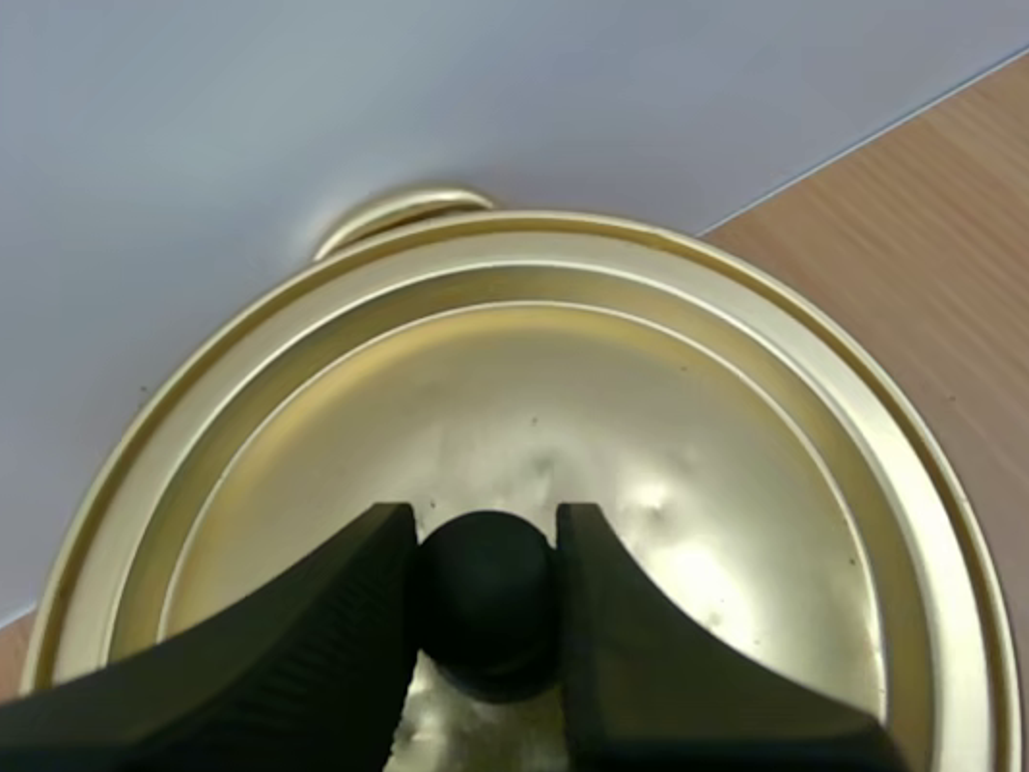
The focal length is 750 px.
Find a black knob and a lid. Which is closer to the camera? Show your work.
Black knob: pixel (483, 591), depth ≈ 11.4 cm
Lid: pixel (466, 358), depth ≈ 15.8 cm
Depths: 11.4 < 15.8
Closer to the camera: black knob
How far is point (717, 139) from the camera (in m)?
0.231
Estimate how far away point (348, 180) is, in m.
0.165
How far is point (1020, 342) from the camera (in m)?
0.240
